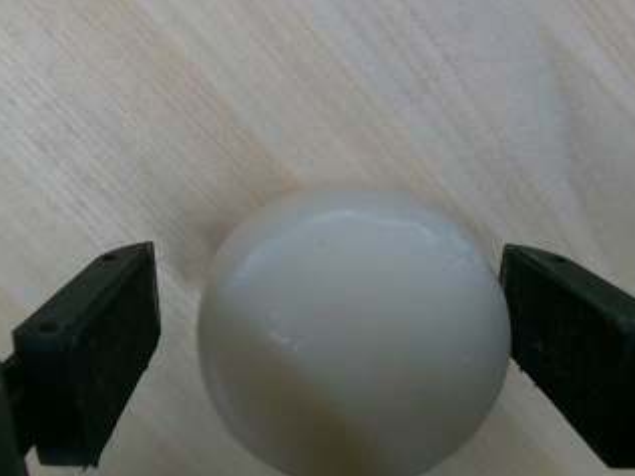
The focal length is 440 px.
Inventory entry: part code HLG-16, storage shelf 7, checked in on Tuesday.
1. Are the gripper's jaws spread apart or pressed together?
The gripper's jaws are spread apart.
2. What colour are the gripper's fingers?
Black or very dark
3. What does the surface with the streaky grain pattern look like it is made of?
It looks like a pale wooden surface.
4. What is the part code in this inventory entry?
The part code is HLG-16.
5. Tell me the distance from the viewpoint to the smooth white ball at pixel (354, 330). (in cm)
Depth: 7.7 centimeters.
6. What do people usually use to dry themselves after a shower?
A towel
